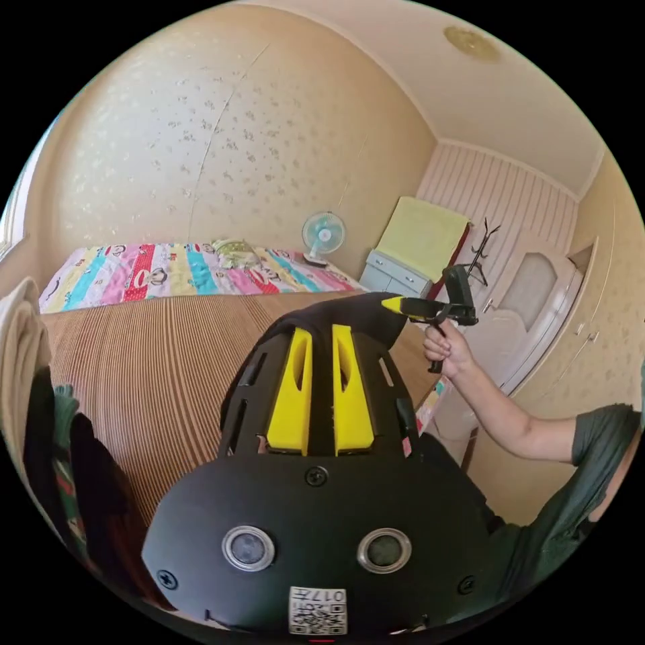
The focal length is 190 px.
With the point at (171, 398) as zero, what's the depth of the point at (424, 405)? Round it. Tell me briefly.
by 16in
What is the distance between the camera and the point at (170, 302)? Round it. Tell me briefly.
Depth: 31in.
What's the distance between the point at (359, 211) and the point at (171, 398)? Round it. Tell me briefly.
Straight line: 124in.
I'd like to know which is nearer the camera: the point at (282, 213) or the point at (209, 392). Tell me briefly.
Pretty sure it's the point at (209, 392).
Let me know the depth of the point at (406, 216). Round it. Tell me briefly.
About 112in.
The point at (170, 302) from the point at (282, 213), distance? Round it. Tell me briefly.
Close to 68in.
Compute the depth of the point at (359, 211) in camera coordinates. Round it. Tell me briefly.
The depth is 103in.
